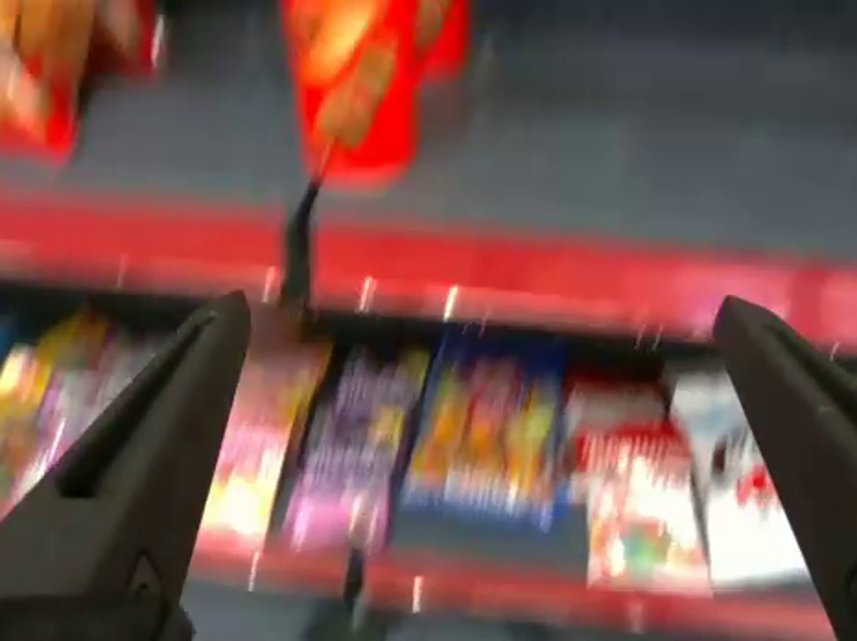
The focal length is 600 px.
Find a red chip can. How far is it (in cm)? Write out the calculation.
Pixel: (351, 35)
Endpoints: (295, 93), (413, 93)
Size in the image = 413 - 295 = 118 px
Physical size ≈ 6.2 cm
Distance = focal length * physical size / size in the image = 600 * 6.2 / 118 = 31.5 cm
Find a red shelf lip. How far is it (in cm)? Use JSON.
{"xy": [402, 266], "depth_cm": 31.5}
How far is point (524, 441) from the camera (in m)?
0.674
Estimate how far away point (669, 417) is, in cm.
68.5
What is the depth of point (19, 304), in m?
0.858
